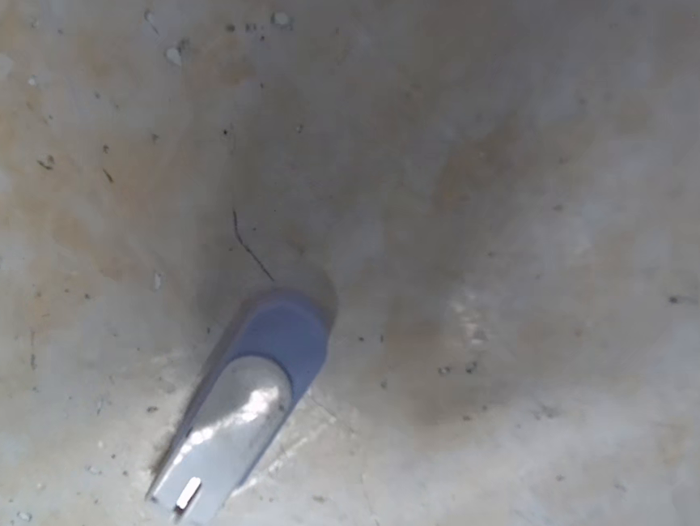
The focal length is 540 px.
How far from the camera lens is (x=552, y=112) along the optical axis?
0.109 metres

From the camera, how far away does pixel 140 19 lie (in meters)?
0.097

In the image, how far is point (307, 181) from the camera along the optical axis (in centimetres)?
10.8

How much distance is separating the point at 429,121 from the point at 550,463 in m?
0.075

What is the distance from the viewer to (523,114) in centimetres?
10.9

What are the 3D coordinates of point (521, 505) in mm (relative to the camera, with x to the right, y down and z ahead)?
(38, 52, 133)

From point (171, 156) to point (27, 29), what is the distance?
35 mm

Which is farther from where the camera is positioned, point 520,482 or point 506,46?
point 520,482

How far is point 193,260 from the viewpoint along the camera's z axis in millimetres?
110

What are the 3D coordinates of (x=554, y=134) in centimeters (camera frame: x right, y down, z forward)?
(3.6, -2.2, 11.1)

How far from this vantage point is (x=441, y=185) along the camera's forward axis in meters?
0.111

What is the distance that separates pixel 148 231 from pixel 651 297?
10.1 centimetres

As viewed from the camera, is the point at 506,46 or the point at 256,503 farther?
the point at 256,503

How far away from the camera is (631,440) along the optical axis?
0.130 metres

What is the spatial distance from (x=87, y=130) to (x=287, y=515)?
0.307 ft

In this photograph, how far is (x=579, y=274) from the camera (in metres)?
0.118

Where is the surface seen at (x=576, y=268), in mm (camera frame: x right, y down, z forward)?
(43, 1, 118)

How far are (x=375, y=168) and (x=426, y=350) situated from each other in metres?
0.038

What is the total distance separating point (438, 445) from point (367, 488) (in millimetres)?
19

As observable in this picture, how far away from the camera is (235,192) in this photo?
107mm

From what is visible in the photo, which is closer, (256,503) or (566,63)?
(566,63)
